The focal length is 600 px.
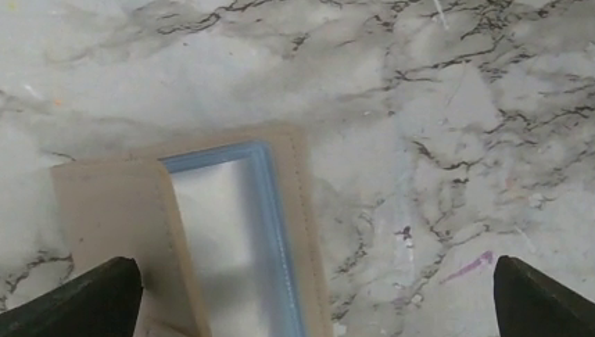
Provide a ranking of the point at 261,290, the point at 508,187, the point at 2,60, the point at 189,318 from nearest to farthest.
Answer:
the point at 189,318 < the point at 2,60 < the point at 261,290 < the point at 508,187

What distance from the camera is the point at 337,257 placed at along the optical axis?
230 millimetres

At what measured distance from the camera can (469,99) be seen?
0.24 m

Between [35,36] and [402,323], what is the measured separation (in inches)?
6.66

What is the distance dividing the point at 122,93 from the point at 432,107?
0.11 metres

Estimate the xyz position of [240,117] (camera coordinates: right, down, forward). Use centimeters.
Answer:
(-2.0, -1.8, 21.6)

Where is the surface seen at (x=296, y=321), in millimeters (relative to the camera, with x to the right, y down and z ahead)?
(0, 58, 226)

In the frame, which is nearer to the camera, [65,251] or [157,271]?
[157,271]

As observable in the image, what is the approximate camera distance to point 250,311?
0.717 feet

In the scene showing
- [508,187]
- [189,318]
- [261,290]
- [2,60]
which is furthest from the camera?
[508,187]

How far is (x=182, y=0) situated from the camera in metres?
0.21

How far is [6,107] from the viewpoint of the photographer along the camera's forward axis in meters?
0.20

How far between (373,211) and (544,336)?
125 mm

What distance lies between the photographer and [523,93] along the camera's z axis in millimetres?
243

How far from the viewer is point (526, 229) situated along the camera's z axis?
9.84 inches

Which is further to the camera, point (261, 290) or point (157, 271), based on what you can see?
point (261, 290)

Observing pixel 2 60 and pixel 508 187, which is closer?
pixel 2 60

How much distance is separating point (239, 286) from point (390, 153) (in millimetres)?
76

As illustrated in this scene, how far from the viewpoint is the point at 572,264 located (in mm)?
258

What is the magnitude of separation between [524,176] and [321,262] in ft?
0.31

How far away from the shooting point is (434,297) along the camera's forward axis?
242mm

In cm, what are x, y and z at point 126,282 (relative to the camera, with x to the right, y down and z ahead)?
(-3.9, 2.6, 14.0)

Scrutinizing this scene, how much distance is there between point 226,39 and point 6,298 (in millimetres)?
114
